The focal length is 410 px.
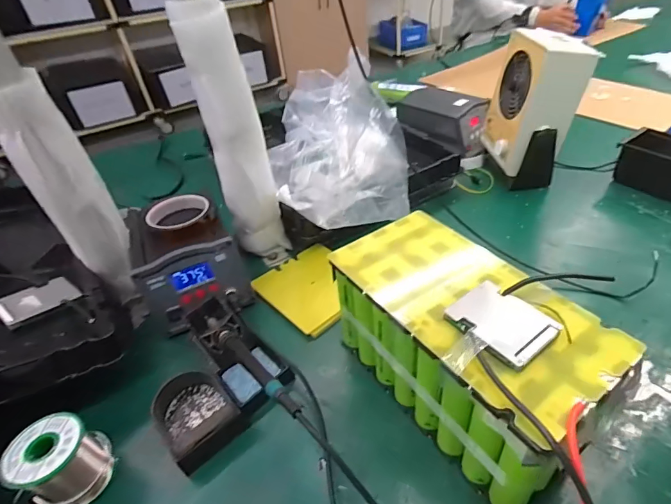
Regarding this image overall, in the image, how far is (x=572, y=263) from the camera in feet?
1.955

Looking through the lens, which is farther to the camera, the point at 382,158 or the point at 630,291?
the point at 382,158

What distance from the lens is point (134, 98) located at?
2.328 metres

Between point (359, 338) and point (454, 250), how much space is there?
0.489 feet

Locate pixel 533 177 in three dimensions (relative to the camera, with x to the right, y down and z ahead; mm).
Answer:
(373, -139, 736)

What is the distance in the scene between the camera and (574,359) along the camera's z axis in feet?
1.008

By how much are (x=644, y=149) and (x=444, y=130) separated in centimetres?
36.3

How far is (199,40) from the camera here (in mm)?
500

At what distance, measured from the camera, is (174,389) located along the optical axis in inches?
19.23

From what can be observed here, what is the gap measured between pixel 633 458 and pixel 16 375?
628 millimetres

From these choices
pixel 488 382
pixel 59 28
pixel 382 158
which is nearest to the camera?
pixel 488 382

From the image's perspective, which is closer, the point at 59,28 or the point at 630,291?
the point at 630,291

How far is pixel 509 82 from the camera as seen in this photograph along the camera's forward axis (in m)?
0.716

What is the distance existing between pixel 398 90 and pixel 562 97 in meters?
0.515

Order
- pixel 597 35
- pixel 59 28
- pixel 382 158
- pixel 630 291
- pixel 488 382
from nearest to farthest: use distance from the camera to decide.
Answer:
pixel 488 382 < pixel 630 291 < pixel 382 158 < pixel 597 35 < pixel 59 28

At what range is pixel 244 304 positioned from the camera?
1.878 feet

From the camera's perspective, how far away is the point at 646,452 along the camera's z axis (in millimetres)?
372

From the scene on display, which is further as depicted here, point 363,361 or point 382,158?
point 382,158

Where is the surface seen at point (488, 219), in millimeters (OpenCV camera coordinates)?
(270, -56, 694)

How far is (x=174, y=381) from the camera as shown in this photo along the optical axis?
0.489 meters

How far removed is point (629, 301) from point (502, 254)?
179 millimetres

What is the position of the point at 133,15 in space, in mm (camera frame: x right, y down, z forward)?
(-1051, -1243, 2289)

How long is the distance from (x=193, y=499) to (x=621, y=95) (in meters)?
1.304
